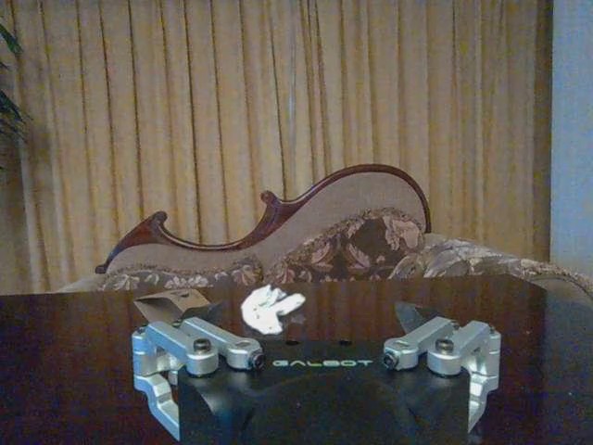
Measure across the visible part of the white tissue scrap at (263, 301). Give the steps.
Actual span ~ 5.5 cm
Opposite edges: (251, 292), (282, 315)
Apparent span = sqrt((282 - 251)**2 + (315 - 292)**2) = 39 px
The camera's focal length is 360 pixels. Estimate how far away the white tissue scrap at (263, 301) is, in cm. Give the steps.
Distance from the camera = focal length * actual span / apparent span = 360 * 5.5 / 39 = 50.8 cm
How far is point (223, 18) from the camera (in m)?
2.219
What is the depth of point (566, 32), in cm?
179.4
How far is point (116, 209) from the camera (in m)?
2.352
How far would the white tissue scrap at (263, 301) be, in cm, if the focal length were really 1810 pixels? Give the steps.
Distance from the camera = focal length * actual span / apparent span = 1810 * 5.5 / 39 = 255.3 cm
